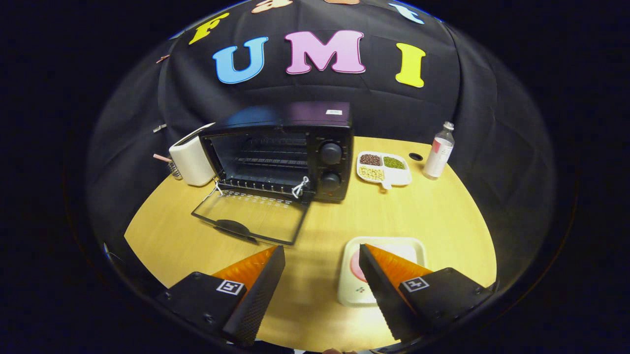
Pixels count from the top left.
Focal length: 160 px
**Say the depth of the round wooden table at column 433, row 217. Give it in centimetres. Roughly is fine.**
It's roughly 30 centimetres from the lens.

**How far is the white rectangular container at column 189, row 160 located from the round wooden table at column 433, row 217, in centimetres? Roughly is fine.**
Approximately 64 centimetres.

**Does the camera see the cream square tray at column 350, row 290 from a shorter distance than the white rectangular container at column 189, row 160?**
yep

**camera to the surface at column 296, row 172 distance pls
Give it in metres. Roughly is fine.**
Its depth is about 0.38 metres.

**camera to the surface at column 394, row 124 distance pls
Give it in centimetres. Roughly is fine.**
69 centimetres from the camera.

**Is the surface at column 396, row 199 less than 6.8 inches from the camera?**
nope

